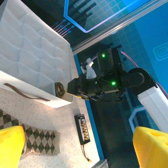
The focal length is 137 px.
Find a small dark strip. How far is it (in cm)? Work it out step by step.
Pixel: (83, 128)
Edge pixels: (78, 114), (85, 143)
Span in pixels = √((85 − 78)² + (143 − 114)²) = 30 px
Physical span ≈ 14.2 cm
Depth = focal length × physical span ÷ span in pixels = 137 × 14.2 ÷ 30 = 64.8 cm
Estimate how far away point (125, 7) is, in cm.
71.0
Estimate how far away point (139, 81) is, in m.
0.333
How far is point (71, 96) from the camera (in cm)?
55.0
